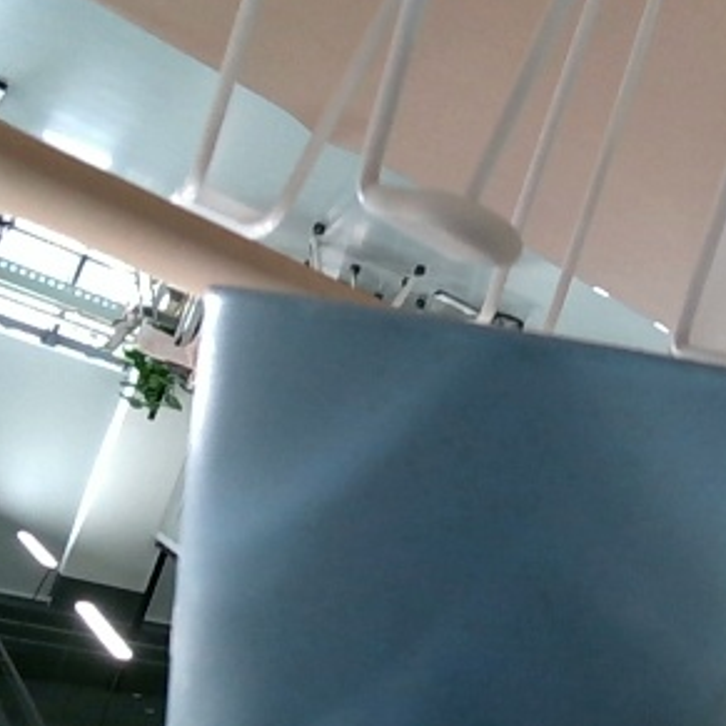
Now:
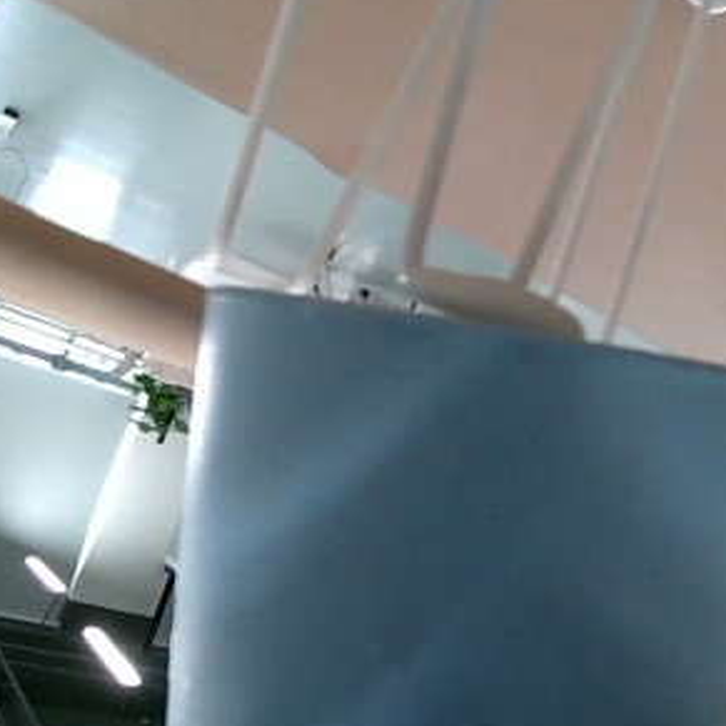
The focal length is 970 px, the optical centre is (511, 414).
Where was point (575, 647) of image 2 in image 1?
moved
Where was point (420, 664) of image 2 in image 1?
moved
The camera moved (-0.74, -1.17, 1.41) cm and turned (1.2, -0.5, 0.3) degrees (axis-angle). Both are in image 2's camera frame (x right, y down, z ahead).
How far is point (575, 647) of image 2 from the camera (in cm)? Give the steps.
Same point in image 1: it moved, so can't triangulate
Depth ≈ 9.4 cm
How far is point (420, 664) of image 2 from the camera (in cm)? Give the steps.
Same point in image 1: it moved, so can't triangulate
Depth ≈ 9.3 cm
